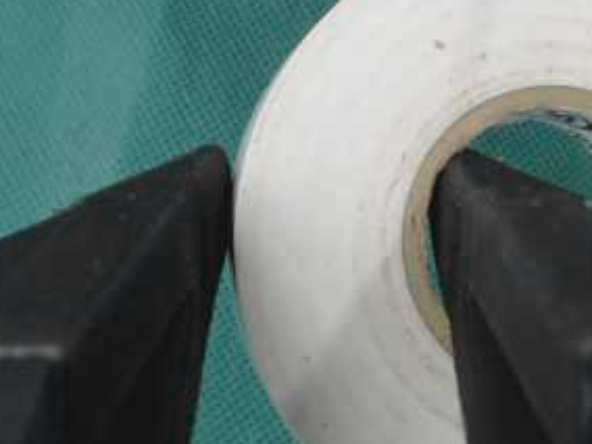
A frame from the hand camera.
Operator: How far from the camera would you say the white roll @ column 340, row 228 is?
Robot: That's 14.9 cm.
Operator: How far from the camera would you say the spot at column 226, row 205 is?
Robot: That's 15.3 cm.
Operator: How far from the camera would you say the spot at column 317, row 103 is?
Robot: That's 14.9 cm.
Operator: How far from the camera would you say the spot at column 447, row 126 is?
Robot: That's 15.0 cm.
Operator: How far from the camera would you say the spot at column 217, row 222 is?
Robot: That's 14.9 cm.
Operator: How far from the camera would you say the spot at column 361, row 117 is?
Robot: That's 15.0 cm.
